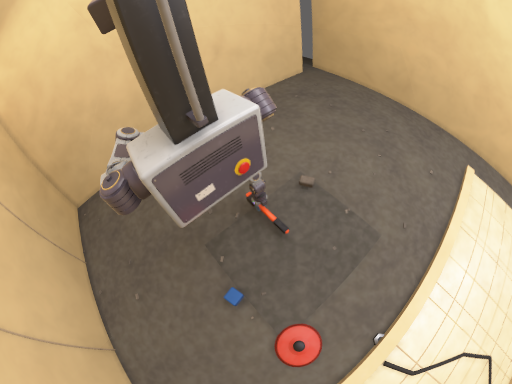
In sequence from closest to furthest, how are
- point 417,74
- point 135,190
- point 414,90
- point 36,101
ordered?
point 135,190 < point 36,101 < point 417,74 < point 414,90

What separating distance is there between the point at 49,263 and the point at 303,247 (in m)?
1.401

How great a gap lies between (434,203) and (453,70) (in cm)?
121.6

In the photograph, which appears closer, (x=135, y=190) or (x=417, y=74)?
(x=135, y=190)

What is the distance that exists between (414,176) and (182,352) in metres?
1.740

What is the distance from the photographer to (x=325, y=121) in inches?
63.86

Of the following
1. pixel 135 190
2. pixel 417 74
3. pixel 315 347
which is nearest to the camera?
pixel 135 190

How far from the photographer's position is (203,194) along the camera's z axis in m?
0.495

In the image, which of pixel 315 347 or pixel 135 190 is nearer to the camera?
pixel 135 190

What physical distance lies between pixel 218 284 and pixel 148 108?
137.3 cm

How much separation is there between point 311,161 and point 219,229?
73.5 centimetres

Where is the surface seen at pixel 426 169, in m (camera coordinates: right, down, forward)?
(1.247, -0.165, 1.212)

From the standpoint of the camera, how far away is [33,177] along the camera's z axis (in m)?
0.913

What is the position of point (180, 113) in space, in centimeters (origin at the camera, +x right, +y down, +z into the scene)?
(-14.0, -14.5, 36.1)

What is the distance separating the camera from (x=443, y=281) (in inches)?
29.84

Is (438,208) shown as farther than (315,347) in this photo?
Yes

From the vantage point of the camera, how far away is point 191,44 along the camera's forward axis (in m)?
0.288

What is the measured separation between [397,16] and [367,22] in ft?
1.101

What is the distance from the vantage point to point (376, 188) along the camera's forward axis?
1186mm

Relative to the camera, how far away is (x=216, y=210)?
1.244 meters

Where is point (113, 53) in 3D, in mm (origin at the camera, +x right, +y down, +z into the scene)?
(-959, -932, 999)

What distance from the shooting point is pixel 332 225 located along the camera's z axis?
1.082 m

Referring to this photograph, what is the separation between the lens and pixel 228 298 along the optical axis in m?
0.892
